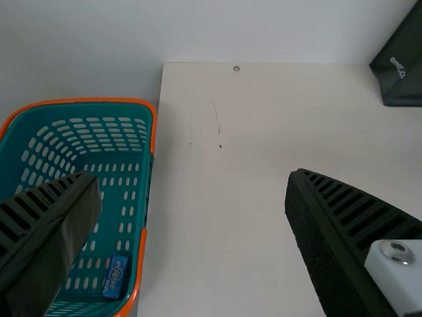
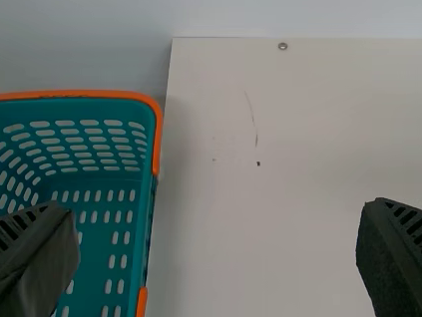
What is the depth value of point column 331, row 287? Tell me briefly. Around 0.413 metres.
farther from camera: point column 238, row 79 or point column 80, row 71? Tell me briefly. That would be point column 80, row 71.
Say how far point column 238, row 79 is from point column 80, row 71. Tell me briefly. The distance is about 0.294 metres.
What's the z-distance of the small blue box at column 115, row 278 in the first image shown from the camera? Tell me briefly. About 0.499 metres from the camera.
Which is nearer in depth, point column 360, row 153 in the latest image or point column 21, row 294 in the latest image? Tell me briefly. Point column 21, row 294 in the latest image, I think.
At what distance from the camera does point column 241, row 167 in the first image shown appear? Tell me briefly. Close to 0.482 metres.
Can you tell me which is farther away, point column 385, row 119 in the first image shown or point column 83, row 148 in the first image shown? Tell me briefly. Point column 83, row 148 in the first image shown, it's more distant.
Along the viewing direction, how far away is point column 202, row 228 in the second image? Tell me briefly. Maybe 0.461 metres.
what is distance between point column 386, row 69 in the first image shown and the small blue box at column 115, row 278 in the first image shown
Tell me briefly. My estimate is 0.705 metres.
